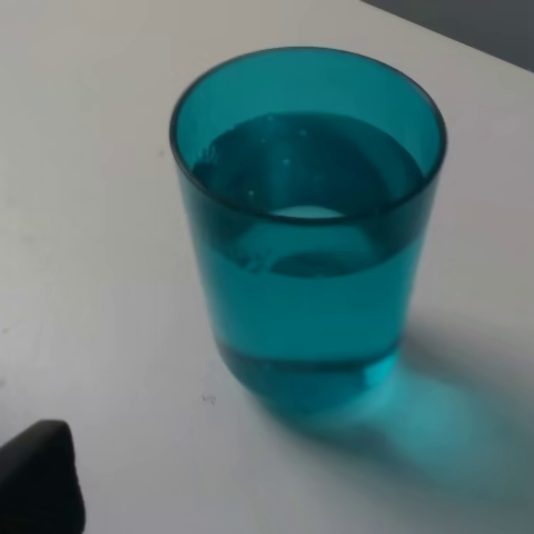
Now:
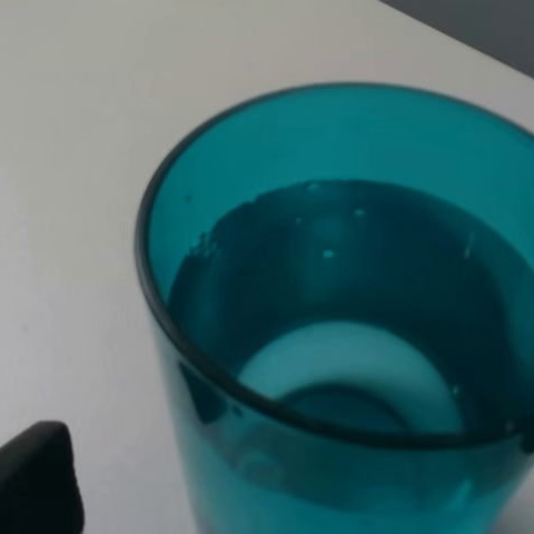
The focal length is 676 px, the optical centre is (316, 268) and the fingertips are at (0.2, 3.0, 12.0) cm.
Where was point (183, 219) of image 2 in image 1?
[192, 139]
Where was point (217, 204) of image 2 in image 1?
[211, 130]
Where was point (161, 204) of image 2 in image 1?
[180, 127]
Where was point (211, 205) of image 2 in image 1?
[208, 131]
